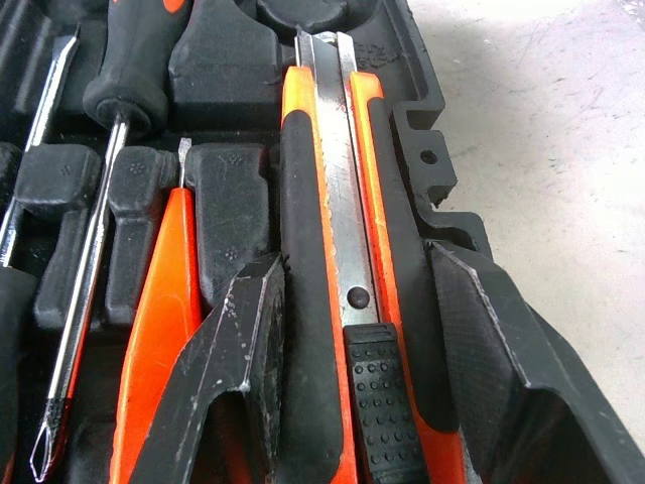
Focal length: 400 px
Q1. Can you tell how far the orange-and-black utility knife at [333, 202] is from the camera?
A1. The orange-and-black utility knife at [333, 202] appears at a camera distance of 10.6 cm.

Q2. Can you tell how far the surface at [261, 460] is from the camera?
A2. The surface at [261, 460] appears at a camera distance of 6.3 cm.

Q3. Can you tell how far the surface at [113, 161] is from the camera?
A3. The surface at [113, 161] appears at a camera distance of 10.9 cm.

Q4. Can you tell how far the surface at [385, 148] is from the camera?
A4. The surface at [385, 148] appears at a camera distance of 11.1 cm.

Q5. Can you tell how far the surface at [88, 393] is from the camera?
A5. The surface at [88, 393] appears at a camera distance of 8.7 cm.

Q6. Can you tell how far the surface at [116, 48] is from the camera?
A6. The surface at [116, 48] appears at a camera distance of 12.1 cm.

